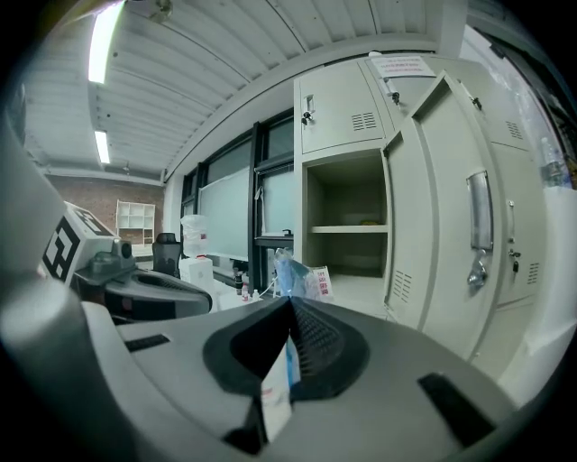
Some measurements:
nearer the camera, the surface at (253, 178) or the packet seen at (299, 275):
The packet seen at (299, 275).
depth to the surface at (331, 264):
77.0 centimeters.
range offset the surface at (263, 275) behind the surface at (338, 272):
100.8 centimeters.
